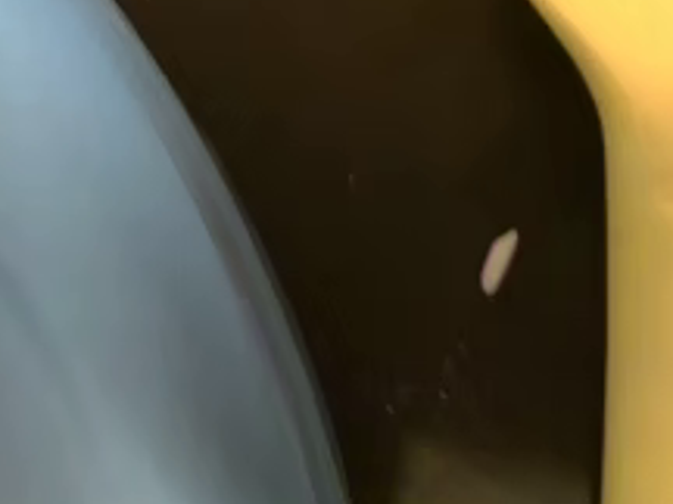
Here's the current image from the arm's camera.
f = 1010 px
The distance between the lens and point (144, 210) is 11.6cm.
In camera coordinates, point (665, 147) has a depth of 10.0cm.
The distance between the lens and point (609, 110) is 10.2cm.
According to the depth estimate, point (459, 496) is 11.5cm from the camera.
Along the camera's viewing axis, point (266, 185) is 11.8cm out.
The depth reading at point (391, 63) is 11.4cm.
